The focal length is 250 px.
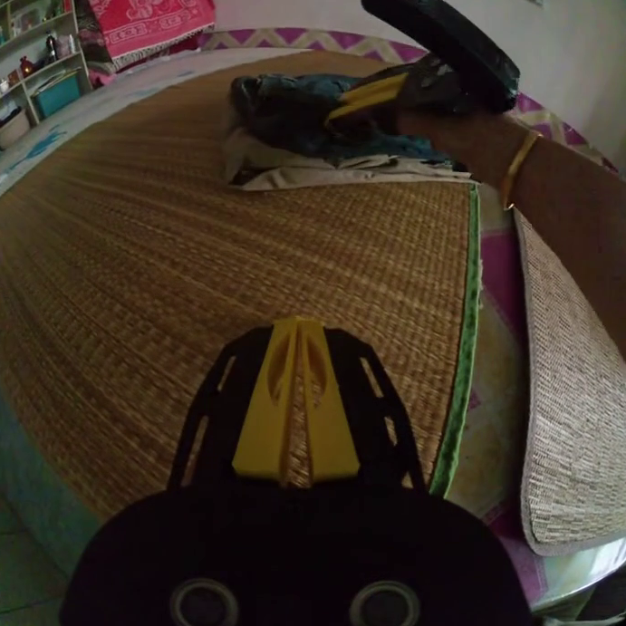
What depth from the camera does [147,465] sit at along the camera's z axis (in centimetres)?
15.2

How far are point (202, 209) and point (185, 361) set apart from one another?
20.5cm

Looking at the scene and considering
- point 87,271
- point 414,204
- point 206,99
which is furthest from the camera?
point 206,99

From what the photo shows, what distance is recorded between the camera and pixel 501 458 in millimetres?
206

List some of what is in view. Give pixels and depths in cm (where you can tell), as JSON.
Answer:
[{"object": "thin gold bangle", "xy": [514, 166]}, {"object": "wide woven straw mat", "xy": [164, 237], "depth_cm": 27.1}]

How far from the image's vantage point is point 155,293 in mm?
233

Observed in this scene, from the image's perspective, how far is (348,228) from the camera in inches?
11.66

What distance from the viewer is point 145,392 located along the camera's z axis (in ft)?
0.594

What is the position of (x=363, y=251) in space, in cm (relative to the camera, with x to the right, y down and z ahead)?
(5.7, -6.9, 28.2)

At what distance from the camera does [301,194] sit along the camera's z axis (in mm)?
321

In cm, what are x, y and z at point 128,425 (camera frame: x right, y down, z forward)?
(-15.1, 9.2, 16.5)

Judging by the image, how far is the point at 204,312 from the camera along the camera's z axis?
0.750 ft

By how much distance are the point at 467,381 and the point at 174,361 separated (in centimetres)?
27.6

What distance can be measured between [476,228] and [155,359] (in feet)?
1.457

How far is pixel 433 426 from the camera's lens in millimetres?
201

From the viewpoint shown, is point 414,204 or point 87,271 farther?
point 414,204

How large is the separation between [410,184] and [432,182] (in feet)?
0.166

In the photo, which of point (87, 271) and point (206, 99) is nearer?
point (87, 271)
